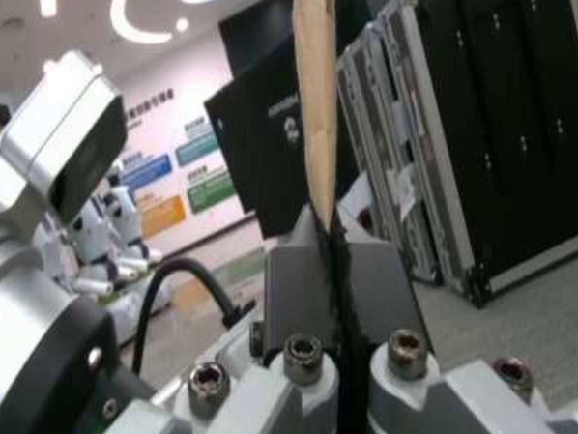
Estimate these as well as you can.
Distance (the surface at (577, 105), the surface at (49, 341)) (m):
1.459
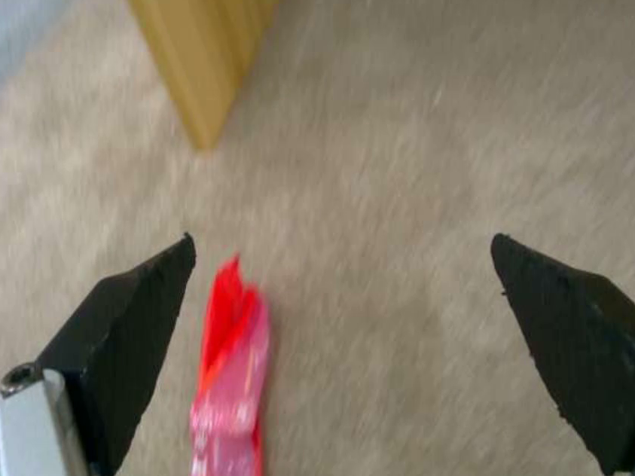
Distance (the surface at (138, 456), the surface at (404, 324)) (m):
0.311
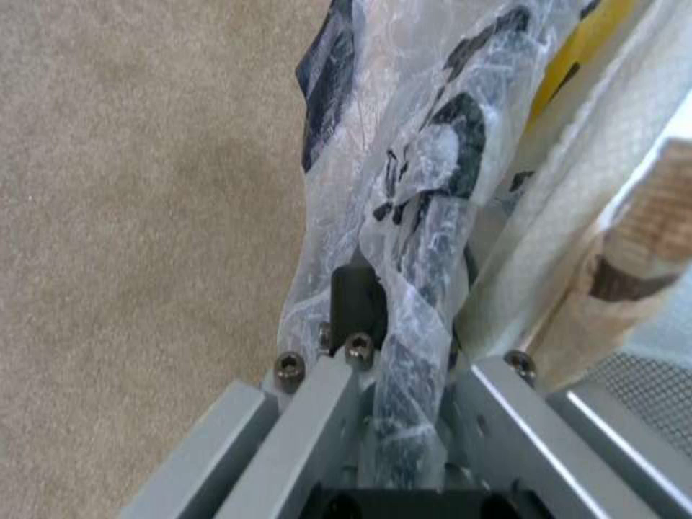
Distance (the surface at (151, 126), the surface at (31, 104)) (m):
0.127
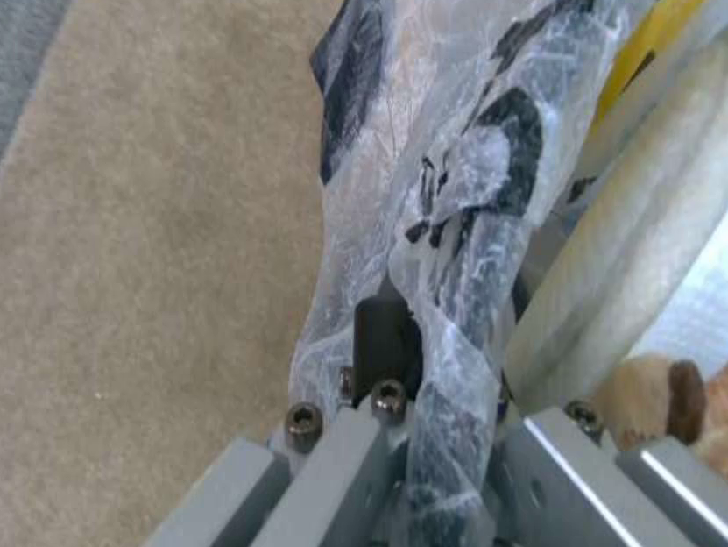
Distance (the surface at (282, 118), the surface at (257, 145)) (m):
0.034
